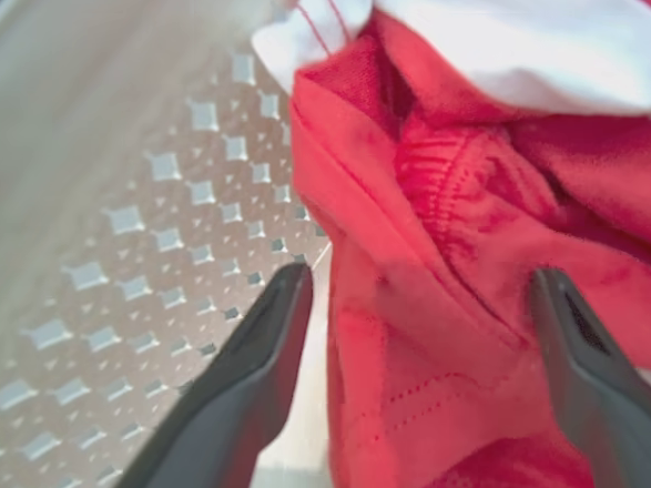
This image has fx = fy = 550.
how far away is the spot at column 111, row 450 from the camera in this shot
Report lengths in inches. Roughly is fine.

5

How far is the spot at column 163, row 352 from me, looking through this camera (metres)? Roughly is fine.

0.13

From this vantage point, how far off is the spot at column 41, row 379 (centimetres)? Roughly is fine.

10

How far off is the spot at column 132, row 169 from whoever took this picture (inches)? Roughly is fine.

4

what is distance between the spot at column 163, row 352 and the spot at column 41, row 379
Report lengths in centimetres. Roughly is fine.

3

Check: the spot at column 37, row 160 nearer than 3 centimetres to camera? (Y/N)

N

